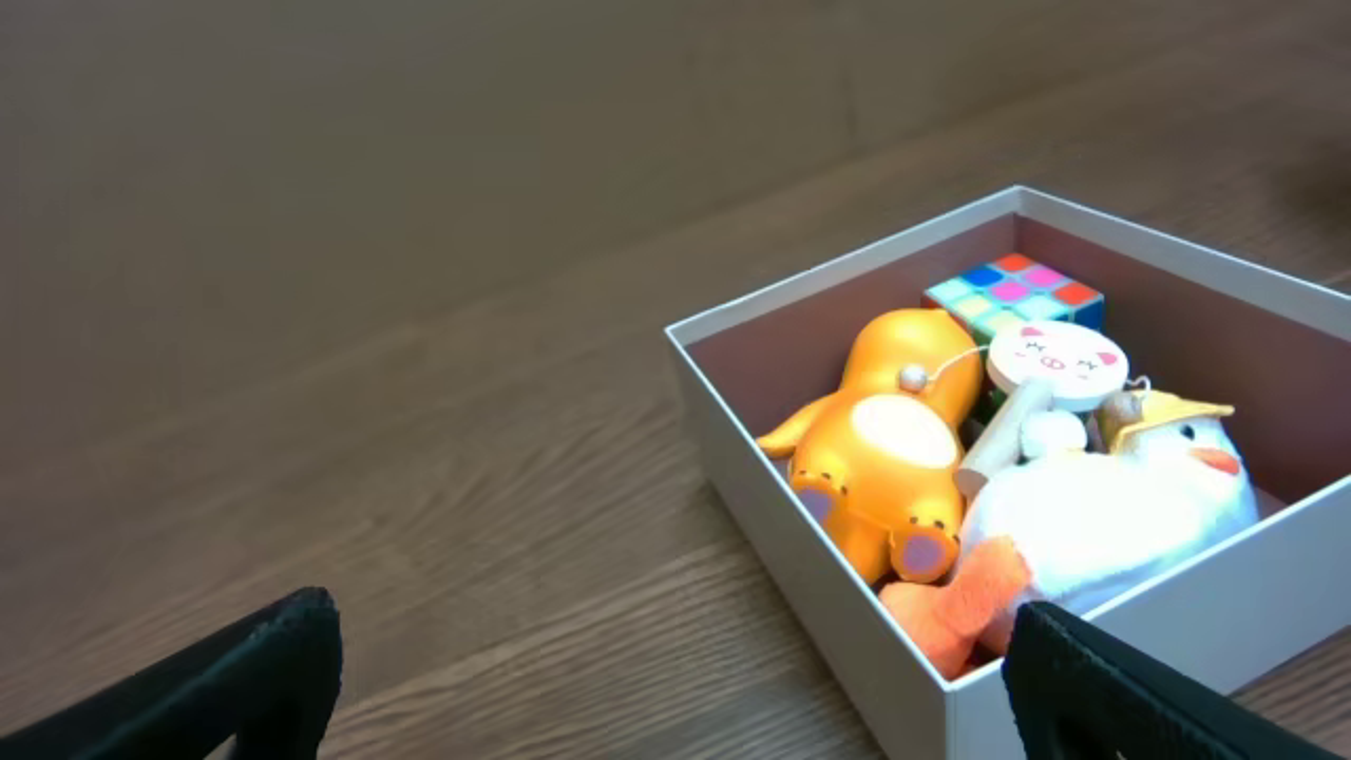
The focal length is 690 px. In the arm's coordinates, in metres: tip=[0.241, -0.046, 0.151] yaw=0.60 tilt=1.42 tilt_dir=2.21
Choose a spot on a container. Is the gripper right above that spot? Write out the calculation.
Container: at (803, 537)
Spot straight below the gripper: below the image
Gap right in the image ≈ 0.020 m
Gap up in the image ≈ 0.088 m
Image right, in the arm's axes = (cos(yaw), sin(yaw)) = (cos(0.60), sin(0.60)) = (0.825, 0.565)
Image up, in the arm's axes = (-sin(yaw), cos(yaw)) = (-0.565, 0.825)
Move = gap right × image right + gap up × image up = 0.020 × (0.825, 0.565) + 0.088 × (-0.565, 0.825) = (-0.033, 0.084) m
New position = tip + move = (0.241, -0.046) + (-0.033, 0.084) = (0.208, 0.038) m
Length of the move = √((-0.033)² + 0.084²) = 0.090 m
Lined up (within 0.02 m)? 0.090 ≥ 0.02, so no
